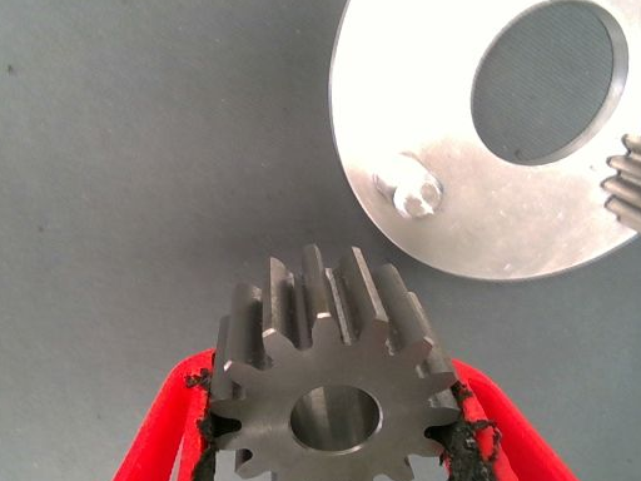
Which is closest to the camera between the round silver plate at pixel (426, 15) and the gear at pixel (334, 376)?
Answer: The gear, it seems.
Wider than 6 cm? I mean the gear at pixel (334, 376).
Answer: No.
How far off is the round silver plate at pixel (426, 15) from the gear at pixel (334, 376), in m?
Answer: roughly 0.117 m
